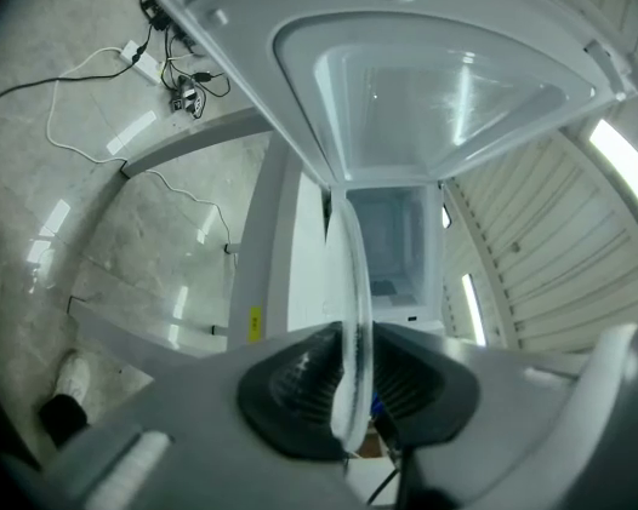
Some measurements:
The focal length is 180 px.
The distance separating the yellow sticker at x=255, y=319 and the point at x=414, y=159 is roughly 0.28 m.
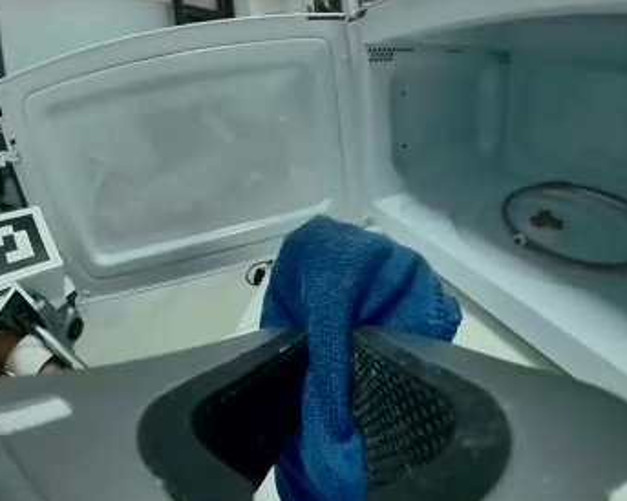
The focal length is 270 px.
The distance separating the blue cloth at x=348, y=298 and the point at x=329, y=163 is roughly 0.20 m.
